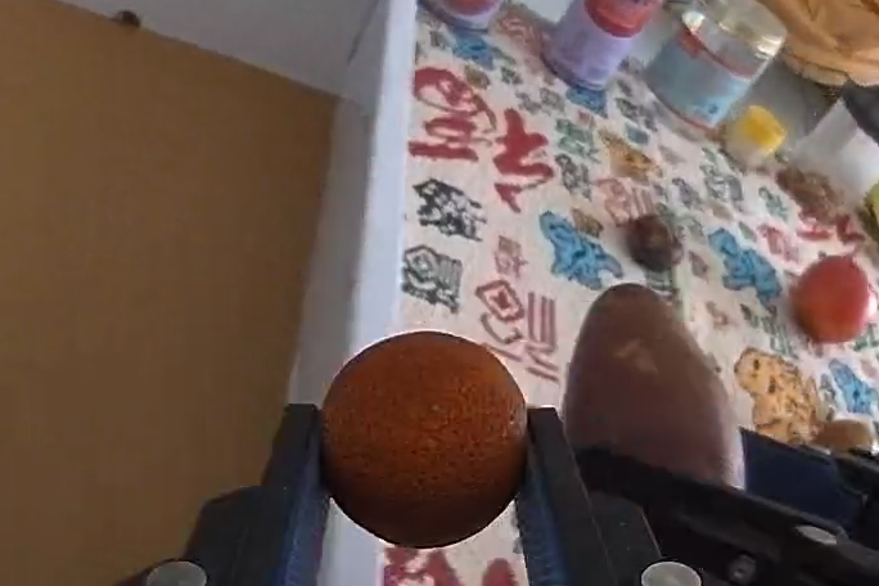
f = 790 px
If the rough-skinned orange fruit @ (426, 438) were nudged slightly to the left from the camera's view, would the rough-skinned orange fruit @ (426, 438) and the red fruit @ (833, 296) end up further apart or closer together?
further apart
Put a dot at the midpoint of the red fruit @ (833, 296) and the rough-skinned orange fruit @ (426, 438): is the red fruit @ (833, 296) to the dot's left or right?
right
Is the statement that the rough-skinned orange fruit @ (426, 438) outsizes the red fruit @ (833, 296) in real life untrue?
yes
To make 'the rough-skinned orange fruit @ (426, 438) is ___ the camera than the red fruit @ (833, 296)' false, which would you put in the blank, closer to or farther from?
farther from
